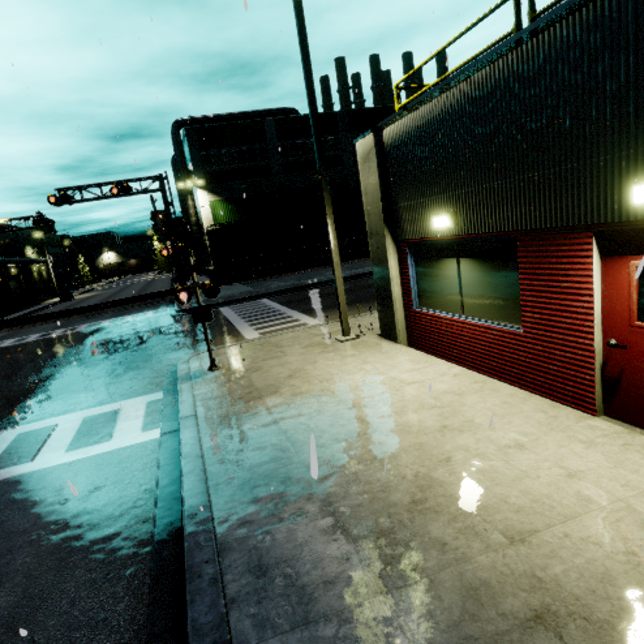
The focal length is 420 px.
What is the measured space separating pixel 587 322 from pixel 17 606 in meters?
7.43

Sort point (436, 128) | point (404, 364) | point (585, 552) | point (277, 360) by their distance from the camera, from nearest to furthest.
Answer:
1. point (585, 552)
2. point (436, 128)
3. point (404, 364)
4. point (277, 360)

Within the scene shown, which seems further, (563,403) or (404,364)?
(404,364)

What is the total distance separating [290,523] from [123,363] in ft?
37.9

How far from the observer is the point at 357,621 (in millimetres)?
3230

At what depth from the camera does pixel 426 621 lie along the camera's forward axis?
10.4 feet

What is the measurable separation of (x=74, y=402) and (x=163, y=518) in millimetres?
6984

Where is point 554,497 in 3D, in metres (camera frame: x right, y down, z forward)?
(2.29, 1.75, 4.36)

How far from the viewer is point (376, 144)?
9.37 m

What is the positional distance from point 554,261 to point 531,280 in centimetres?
51

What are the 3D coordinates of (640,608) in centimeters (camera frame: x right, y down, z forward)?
(223, 202, 314)

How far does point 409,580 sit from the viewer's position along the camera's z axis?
3550 millimetres

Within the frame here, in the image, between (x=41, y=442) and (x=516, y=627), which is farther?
(x=41, y=442)

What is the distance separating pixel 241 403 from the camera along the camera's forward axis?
313 inches

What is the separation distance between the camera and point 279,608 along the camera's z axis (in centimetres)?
341

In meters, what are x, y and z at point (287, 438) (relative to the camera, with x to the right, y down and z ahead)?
(-0.55, 1.78, 6.30)

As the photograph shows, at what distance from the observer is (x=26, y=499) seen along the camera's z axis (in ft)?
19.7

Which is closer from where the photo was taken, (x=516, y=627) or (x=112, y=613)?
(x=516, y=627)

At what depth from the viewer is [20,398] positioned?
37.7 ft

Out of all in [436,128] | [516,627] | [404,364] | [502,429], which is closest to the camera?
[516,627]

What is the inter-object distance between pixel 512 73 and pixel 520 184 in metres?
1.48

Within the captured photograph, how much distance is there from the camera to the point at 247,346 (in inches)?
491

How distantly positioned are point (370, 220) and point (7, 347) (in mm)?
22204
